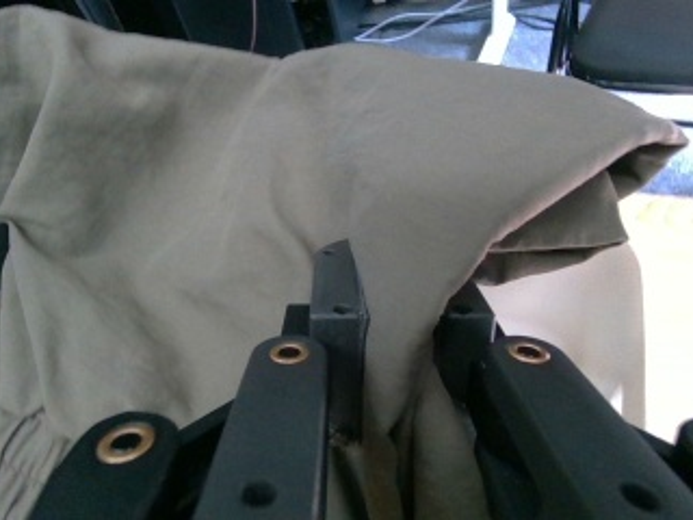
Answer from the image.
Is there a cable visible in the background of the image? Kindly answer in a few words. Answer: Yes, there is.
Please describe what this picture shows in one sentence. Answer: A black two-fingered gripper is positioned around a fold of greyish-tan fabric, with a dark seat and a pale cable visible in the background.
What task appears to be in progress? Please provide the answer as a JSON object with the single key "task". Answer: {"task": "grasping or handling a piece of fabric with a gripper"}
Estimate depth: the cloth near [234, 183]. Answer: The camera is 15.5 cm from the cloth near [234, 183].
